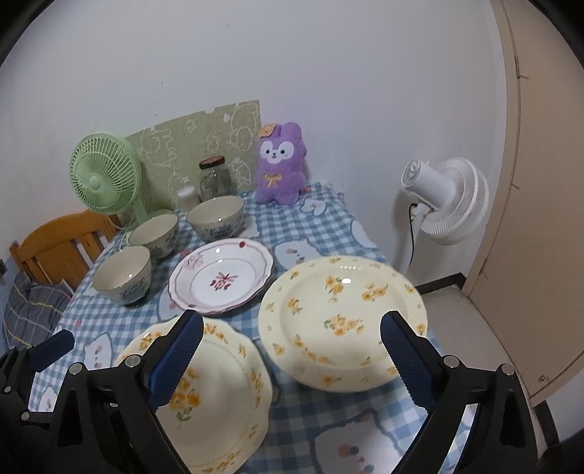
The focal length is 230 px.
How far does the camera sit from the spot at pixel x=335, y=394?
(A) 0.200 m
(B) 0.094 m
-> A
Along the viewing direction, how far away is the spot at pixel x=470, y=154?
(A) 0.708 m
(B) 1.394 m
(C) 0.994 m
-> A
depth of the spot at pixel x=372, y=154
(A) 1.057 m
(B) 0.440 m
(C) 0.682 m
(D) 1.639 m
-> C
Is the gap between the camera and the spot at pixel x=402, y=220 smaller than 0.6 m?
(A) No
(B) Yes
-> A
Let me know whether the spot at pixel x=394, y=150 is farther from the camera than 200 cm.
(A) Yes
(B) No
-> B
